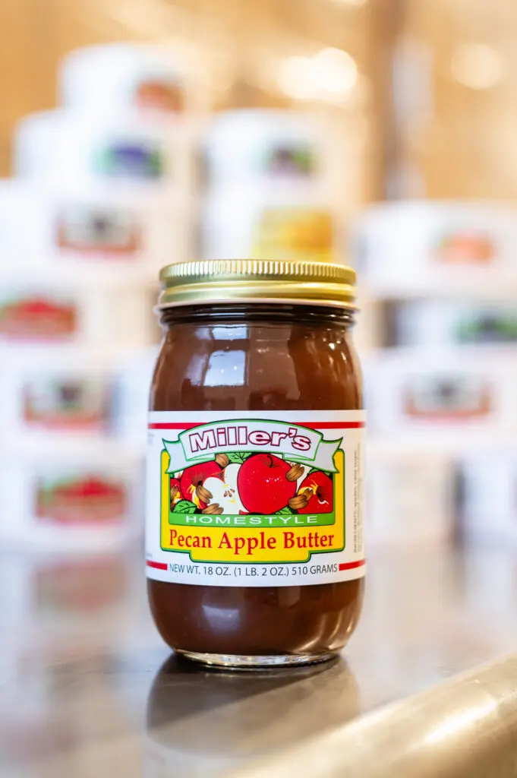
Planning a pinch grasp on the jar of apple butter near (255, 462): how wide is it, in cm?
7.0cm
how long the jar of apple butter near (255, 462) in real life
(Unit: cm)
13.5cm
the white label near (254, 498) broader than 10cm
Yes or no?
No
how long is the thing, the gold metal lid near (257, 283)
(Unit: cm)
6.4cm
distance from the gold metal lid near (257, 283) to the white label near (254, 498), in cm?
7.1cm
